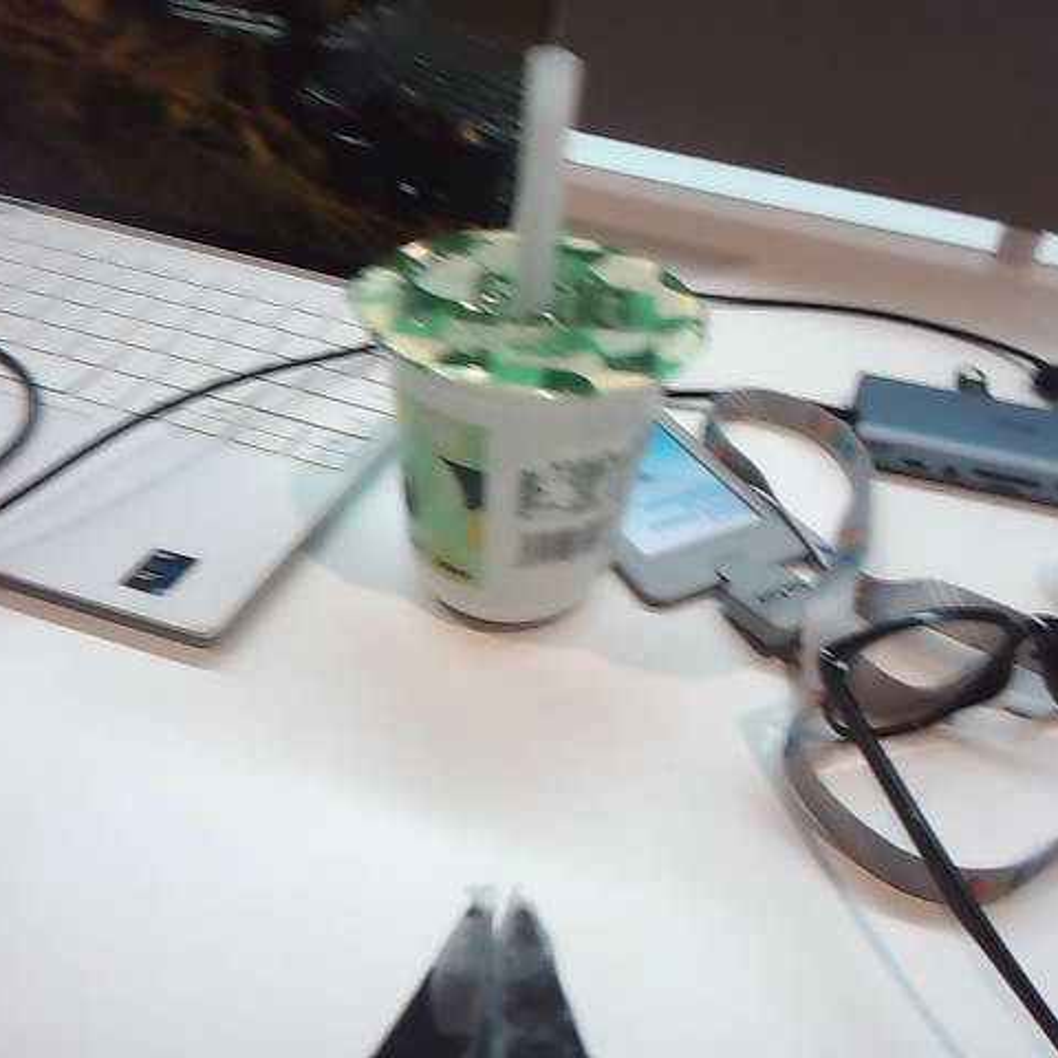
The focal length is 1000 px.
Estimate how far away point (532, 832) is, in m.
0.246
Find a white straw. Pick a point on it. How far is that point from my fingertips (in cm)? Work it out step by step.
Where the fingertips would meet: at (492, 916), depth ≈ 9.6 cm
White straw: at (552, 67), depth ≈ 21.7 cm
Ahead = object depth - fingertip depth = 21.7 - 9.6 = 12.1 cm
Right of the fingertips ≈ 0.2 cm
Down from the fingertips ≈ -13.6 cm
Distance = sqrt(ahead^2 + right^2 + down^2) = sqrt(12.1^2 + 0.2^2 + (-13.6)^2) = 18.2 cm
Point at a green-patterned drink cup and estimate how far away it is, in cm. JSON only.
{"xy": [521, 413], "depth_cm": 23.7}
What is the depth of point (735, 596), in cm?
30.8
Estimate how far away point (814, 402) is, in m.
0.408
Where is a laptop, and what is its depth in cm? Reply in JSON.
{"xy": [164, 177], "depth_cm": 45.7}
